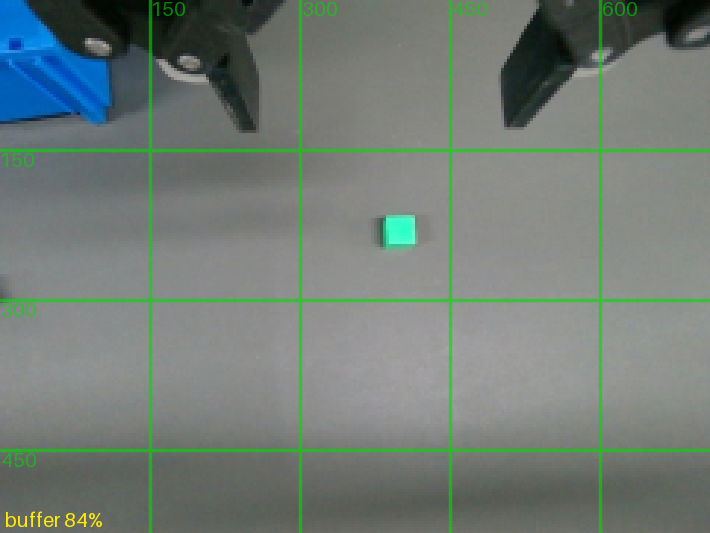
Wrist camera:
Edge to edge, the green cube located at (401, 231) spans forty-four millimetres.
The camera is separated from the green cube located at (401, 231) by five hundred twenty-eight millimetres.
